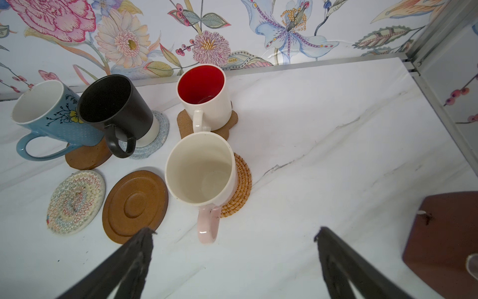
1. In the camera view, which horizontal direction from the tan coaster at x=185, y=122 is the gripper in?
right
2. Which side of the image would the grey coaster at x=143, y=152 move toward on its way to the golden rattan coaster at x=238, y=200, the left or the right?
right
3. quick one: in the image, would the golden rattan coaster at x=238, y=200 go down or up to get to the grey coaster at x=143, y=152?
up
4. Does the tan coaster at x=185, y=122 need to move down or up in the image so that it reaches the golden rattan coaster at x=238, y=200?
down
